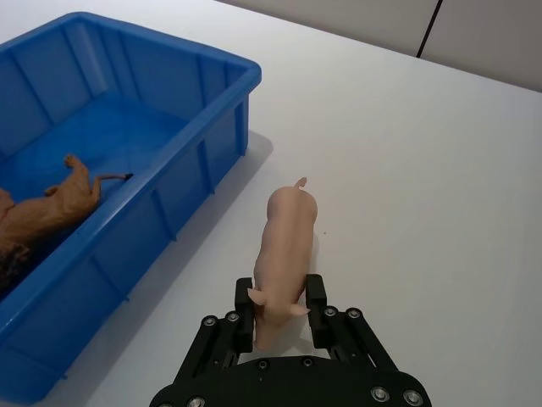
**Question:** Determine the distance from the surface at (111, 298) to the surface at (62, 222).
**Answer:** 5.7 centimeters

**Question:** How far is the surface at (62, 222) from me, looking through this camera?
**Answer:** 19.8 centimeters

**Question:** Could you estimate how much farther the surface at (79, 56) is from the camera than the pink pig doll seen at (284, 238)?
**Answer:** 10.9 centimeters

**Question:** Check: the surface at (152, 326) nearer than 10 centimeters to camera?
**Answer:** no

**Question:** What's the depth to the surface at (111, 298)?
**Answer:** 18.5 centimeters

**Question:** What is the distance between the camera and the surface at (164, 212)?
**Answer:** 19.7 centimeters

